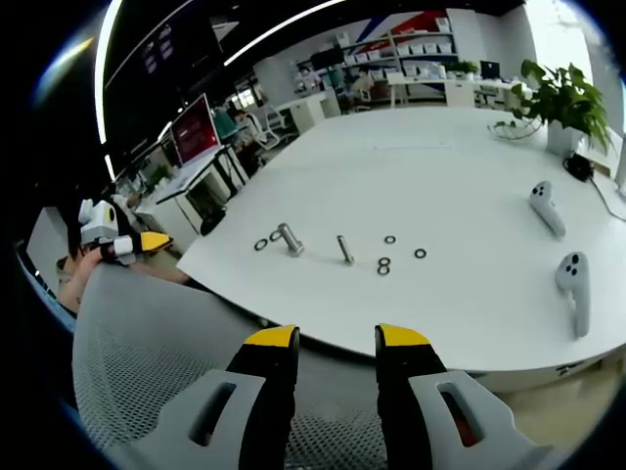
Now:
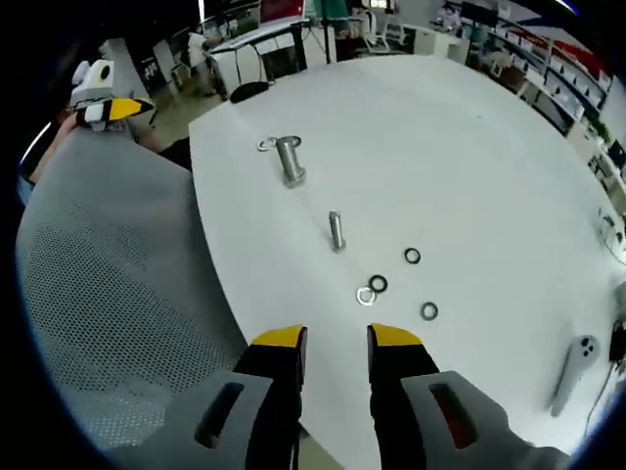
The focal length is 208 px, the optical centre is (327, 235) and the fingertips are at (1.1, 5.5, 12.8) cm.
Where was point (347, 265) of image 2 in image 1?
[360, 267]
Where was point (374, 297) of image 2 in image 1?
[386, 268]
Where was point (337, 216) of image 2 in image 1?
[342, 237]
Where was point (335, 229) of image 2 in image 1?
[344, 247]
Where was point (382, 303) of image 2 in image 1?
[392, 268]
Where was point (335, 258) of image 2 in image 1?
[352, 268]
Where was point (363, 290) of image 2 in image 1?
[378, 269]
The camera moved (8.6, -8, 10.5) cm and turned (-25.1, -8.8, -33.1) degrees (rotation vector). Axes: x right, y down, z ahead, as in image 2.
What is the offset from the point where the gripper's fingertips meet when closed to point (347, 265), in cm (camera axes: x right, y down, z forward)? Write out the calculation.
In image 1: (360, 267)
Lens distortion: small
Corrected for the turn = (360, 267) rotated by (25.1, 8.8, 33.1) degrees = (395, 202)
Shift in y = 202 - 265 = -63 px
Pixels from centre = 202 - 235 = -33 px
Depth = (focal length * move down - pixels from centre * move ahead) / shift = (208 * (-8) - (-33) * 10.5) / (-63) = (-1664 - (-346.5)) / (-63) = -1317.5 / (-63) = 20.9 cm
Right of the camera = (x - centre x) * depth / focal length = (347 - 327) * 20.9 / 208 = 2.0 cm
Down from the camera = (y - centre y) * depth / focal length = (265 - 235) * 20.9 / 208 = 3.0 cm
From the fingertips = (right, down, depth) - fingertips = (2.0, 3.0, 20.9) - (1.1, 5.5, 12.8) = (0.9, -2.5, 8.1) cm
Between the fingers? no
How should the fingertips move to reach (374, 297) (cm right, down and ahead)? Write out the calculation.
In image 1: (386, 268)
Lens distortion: small
Corrected for the turn = (386, 268) rotated by (25.1, 8.8, 33.1) degrees = (417, 218)
Shift in y = 218 - 297 = -79 px
Pixels from centre = 218 - 235 = -17 px
Depth = (focal length * move down - pixels from centre * move ahead) / shift = (208 * (-8) - (-17) * 10.5) / (-79) = (-1664 - (-178.5)) / (-79) = -1485.5 / (-79) = 18.8 cm
Right of the camera ~ 4.5 cm
Down from the camera ~ 5.9 cm
From the fingertips = (right, down, depth) - fingertips = (4.5, 5.9, 18.8) - (1.1, 5.5, 12.8) = (3.4, 0.4, 6.0) cm
Between the fingers? no
